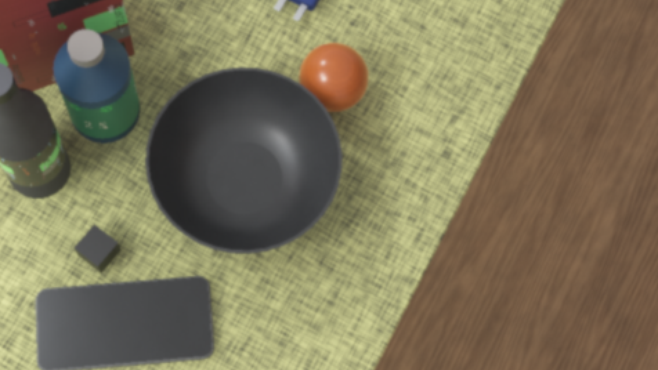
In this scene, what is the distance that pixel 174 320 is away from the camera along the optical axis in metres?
1.185

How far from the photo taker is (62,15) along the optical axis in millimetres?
1128

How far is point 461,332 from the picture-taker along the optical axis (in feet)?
6.640

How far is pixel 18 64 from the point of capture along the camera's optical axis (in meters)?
1.182

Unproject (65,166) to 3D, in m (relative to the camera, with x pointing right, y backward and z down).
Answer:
(-0.246, -1.201, -0.017)

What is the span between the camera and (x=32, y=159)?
1.115 m

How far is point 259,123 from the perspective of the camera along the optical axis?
124.3cm

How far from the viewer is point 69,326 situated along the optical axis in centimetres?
117.8

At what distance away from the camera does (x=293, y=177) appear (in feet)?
4.046

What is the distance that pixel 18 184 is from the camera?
3.874 ft

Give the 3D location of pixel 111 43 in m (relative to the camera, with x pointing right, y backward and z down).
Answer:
(-0.193, -1.136, -0.126)
